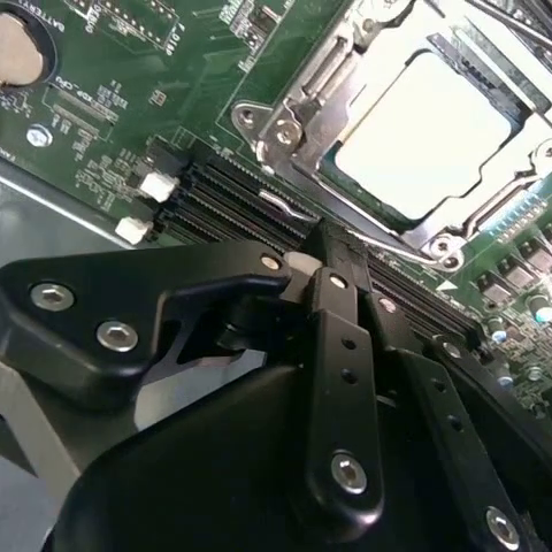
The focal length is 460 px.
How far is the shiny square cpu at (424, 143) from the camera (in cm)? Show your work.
Real span ≈ 4.4 cm
Edges: (378, 199), (473, 86)
Span in pixels = √((473 − 378)² + (199 − 86)²) = 148 px
Depth = focal length × real span / span in pixels = 460 × 4.4 / 148 = 13.7 cm
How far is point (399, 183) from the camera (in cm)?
15.2
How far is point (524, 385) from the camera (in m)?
0.229
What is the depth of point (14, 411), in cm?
7.2
